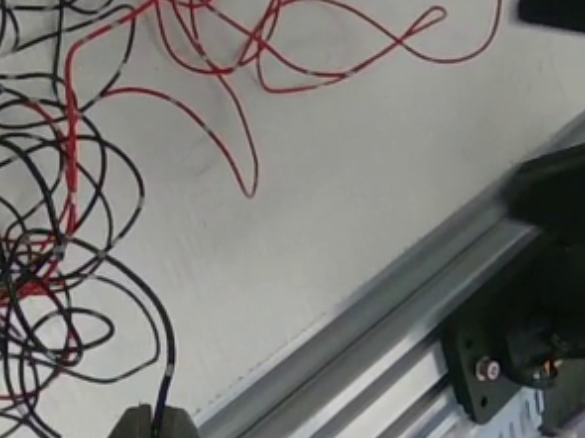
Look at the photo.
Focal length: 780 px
pixel (227, 187) distance from viewpoint = 32.8cm.
measured distance pixel (84, 258) to pixel (56, 64) = 7.0cm.
estimated depth of pixel (316, 387) = 37.0cm.
point-to-point distance pixel (308, 421)–pixel (80, 70) = 19.2cm.
pixel (292, 143) camera range = 35.2cm.
range to pixel (56, 64) = 27.4cm.
nearer the camera, pixel (80, 70) or pixel (308, 421) = Pixel (80, 70).
camera range to pixel (84, 258) = 28.4cm.
